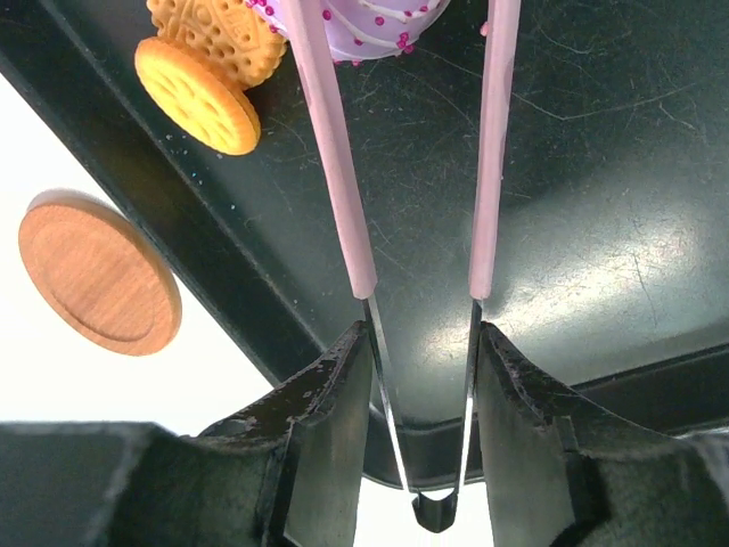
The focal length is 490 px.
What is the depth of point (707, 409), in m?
0.168
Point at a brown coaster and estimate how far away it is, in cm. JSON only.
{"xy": [101, 278], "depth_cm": 24.2}
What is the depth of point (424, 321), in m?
0.207
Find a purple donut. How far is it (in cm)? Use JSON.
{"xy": [374, 27], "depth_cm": 12.6}
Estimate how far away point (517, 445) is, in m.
0.076
